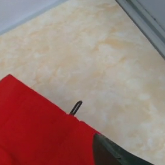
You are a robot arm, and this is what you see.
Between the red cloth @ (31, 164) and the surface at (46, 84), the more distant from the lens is the surface at (46, 84).
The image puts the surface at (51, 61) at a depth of 0.475 meters.
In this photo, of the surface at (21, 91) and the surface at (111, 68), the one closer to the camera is the surface at (21, 91).
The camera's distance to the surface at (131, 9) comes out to 0.510 meters.
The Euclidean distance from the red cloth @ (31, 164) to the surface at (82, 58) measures 0.270 meters.
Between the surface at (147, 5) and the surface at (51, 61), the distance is 0.229 meters.
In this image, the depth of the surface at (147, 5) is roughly 0.510 meters.
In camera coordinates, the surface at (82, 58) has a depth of 0.466 meters.
